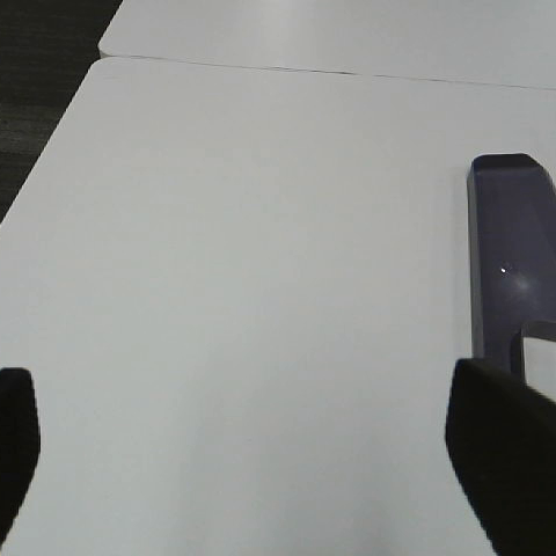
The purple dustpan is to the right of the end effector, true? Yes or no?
Yes.
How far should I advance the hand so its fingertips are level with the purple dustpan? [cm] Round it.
Approximately 35 centimeters.
